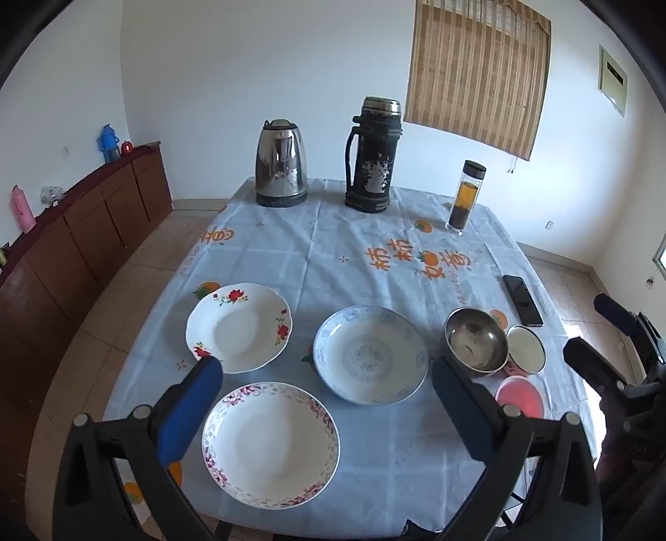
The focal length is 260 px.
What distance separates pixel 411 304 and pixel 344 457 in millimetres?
307

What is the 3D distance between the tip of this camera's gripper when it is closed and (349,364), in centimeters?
26.3

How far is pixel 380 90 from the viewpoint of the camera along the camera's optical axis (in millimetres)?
1404

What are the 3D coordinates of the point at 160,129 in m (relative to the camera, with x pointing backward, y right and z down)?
(-1.678, -1.553, -1.452)

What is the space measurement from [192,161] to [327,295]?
7.335ft

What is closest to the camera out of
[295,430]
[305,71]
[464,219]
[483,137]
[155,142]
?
[295,430]

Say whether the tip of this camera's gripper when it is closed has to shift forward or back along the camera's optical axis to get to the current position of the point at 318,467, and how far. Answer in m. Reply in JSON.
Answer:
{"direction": "forward", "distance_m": 0.128}

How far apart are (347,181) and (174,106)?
2.057 metres

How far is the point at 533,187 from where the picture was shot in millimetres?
1618

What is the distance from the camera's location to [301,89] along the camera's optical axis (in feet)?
4.789

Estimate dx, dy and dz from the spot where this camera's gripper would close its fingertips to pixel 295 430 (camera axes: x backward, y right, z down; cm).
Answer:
(-17.0, -4.1, 16.0)

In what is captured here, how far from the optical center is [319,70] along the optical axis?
133.7 centimetres

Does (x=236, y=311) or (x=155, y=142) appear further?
(x=155, y=142)

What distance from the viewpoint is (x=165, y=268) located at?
1667 mm

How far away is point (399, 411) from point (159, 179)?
8.672 ft

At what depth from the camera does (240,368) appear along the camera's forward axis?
1.117 feet

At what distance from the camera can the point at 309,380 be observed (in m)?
0.359

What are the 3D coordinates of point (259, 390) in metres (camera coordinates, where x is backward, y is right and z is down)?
(-0.319, -0.091, 0.146)

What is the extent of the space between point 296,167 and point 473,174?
495 millimetres

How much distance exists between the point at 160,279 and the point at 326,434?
1.786 meters

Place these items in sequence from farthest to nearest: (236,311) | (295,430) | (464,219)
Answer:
(464,219) > (236,311) > (295,430)

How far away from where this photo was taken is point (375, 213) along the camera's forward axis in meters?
0.714

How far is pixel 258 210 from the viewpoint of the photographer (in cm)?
69.7

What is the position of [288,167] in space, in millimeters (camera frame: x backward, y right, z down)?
(-659, -106, -328)

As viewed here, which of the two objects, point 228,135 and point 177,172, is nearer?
point 228,135

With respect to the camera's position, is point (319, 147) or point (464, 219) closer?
point (464, 219)

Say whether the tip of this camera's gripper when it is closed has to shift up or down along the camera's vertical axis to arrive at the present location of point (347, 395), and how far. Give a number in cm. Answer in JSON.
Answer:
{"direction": "down", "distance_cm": 11.8}
